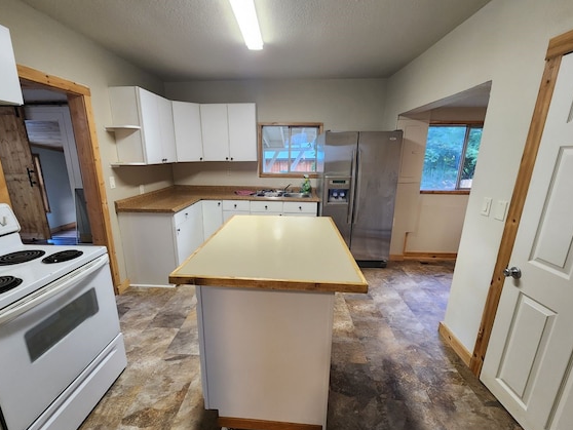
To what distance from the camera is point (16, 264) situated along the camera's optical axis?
50.6 inches

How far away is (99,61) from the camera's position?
8.08 ft

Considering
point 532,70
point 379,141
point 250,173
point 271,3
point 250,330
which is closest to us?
point 250,330

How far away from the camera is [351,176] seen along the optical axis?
3414 mm

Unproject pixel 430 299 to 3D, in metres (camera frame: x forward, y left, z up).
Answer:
(2.86, -1.56, -0.92)

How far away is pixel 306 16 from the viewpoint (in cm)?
204

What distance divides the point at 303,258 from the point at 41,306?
125 cm

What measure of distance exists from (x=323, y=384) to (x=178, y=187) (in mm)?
3775

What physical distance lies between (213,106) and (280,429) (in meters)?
3.76

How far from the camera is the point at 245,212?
12.2ft

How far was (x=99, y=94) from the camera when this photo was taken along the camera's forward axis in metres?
2.48

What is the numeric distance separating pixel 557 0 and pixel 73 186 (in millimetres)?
5317

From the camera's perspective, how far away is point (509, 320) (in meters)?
1.58

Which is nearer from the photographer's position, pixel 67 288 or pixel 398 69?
pixel 67 288

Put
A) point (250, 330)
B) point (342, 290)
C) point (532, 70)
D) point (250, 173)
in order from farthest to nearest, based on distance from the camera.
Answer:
point (250, 173) → point (532, 70) → point (250, 330) → point (342, 290)

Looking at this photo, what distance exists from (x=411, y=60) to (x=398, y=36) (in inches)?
29.8

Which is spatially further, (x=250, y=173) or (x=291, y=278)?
(x=250, y=173)

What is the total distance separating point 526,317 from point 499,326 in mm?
222

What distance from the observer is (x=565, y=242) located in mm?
1292

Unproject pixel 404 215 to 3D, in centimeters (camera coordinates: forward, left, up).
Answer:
(378, -168, -1)

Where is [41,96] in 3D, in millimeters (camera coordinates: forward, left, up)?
(3442, 3465, 1664)

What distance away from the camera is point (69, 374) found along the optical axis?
1.26 m
